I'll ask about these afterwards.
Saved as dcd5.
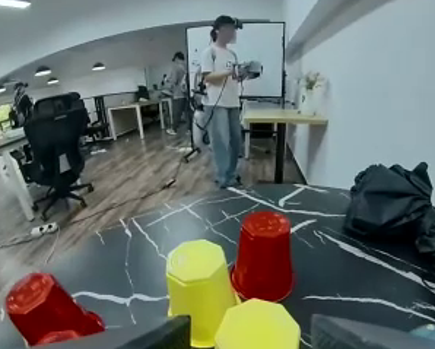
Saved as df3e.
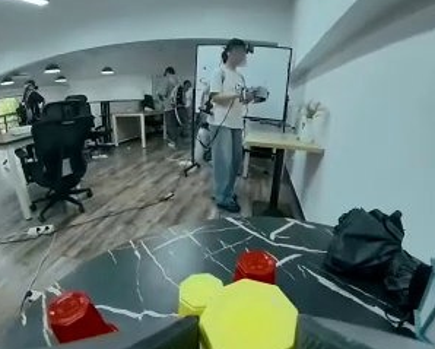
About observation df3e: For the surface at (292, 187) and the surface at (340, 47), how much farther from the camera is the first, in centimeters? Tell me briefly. The surface at (292, 187) is 128.2 cm farther back.
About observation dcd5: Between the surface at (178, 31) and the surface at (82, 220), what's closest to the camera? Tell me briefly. Closer: the surface at (82, 220)
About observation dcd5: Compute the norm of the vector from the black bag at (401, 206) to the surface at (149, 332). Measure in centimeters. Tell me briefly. Straight line: 33.7 cm.
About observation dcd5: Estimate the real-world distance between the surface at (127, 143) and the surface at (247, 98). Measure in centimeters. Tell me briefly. It comes to 263.0 cm.
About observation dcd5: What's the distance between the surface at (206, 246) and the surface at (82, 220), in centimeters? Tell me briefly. Roughly 195.2 cm.
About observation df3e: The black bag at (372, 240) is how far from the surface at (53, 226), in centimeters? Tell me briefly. They're about 213.8 cm apart.
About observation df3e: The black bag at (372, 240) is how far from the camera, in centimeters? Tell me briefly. Depth: 30.7 cm.
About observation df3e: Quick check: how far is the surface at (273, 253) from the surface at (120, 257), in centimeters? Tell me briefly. My estimate is 28.0 cm.
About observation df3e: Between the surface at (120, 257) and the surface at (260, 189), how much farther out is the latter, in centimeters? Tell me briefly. That's about 223.8 cm.
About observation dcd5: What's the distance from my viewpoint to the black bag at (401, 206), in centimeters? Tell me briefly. Approximately 24.5 cm.
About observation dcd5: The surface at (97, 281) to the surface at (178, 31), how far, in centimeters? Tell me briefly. approx 460.2 cm
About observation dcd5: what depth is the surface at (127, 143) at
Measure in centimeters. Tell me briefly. 423.9 cm from the camera.
